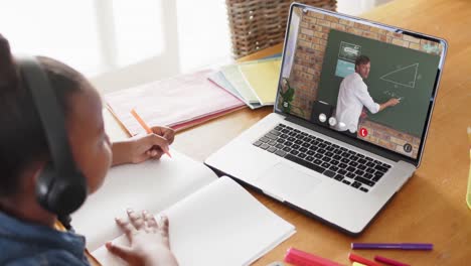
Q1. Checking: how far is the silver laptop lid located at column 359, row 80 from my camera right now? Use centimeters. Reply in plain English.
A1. In this image, the depth of the silver laptop lid located at column 359, row 80 is roughly 168.6 centimeters.

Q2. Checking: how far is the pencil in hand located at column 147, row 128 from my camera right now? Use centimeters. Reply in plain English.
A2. In this image, the depth of the pencil in hand located at column 147, row 128 is roughly 177.7 centimeters.

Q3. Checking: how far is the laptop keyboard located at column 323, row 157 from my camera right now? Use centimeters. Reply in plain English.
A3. In this image, the depth of the laptop keyboard located at column 323, row 157 is roughly 169.6 centimeters.

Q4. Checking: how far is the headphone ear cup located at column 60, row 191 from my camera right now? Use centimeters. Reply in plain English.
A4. In this image, the depth of the headphone ear cup located at column 60, row 191 is roughly 123.3 centimeters.

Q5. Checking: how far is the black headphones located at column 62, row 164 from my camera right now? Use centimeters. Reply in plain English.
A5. In this image, the depth of the black headphones located at column 62, row 164 is roughly 121.1 centimeters.

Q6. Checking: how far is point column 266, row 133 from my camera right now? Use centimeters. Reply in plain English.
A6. In this image, the depth of point column 266, row 133 is roughly 177.5 centimeters.

